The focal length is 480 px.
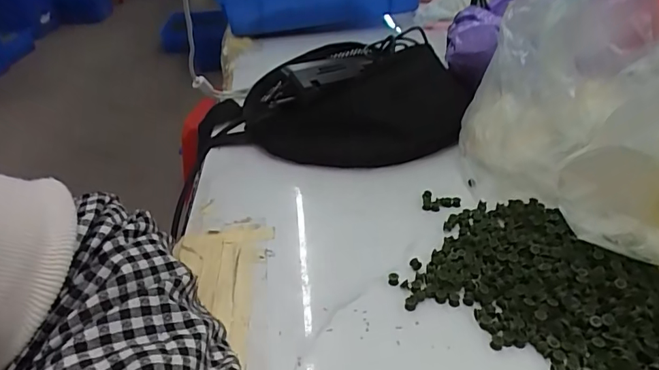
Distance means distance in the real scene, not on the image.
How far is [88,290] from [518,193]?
0.339 metres

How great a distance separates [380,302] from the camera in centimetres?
33.4

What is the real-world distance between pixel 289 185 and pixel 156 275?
20.6 centimetres

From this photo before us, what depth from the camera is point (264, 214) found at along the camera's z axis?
425mm

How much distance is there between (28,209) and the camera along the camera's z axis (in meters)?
0.240

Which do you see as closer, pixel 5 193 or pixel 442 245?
pixel 5 193

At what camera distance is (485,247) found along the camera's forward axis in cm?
36.0

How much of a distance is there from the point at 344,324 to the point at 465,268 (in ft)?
0.324

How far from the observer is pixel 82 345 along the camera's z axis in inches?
8.40

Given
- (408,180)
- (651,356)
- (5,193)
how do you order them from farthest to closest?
(408,180) > (651,356) > (5,193)

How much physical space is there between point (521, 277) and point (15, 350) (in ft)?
0.986

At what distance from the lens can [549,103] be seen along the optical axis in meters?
0.388

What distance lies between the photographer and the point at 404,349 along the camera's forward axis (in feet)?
0.992

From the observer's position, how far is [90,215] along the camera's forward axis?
27.5 cm

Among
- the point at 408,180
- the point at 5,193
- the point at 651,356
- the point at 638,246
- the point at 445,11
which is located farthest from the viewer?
the point at 445,11

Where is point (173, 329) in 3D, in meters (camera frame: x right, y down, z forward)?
(-0.076, 0.071, 0.236)

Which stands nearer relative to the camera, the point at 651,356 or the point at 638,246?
the point at 651,356

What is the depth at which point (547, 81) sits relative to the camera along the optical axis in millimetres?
377

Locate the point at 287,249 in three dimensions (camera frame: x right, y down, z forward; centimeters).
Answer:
(-3.3, 5.1, 38.0)

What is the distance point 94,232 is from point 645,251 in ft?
1.145

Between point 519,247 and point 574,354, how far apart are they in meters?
0.088

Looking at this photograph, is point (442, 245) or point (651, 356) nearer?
point (651, 356)

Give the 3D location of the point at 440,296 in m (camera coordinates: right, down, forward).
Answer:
(0.076, 0.077, 0.332)
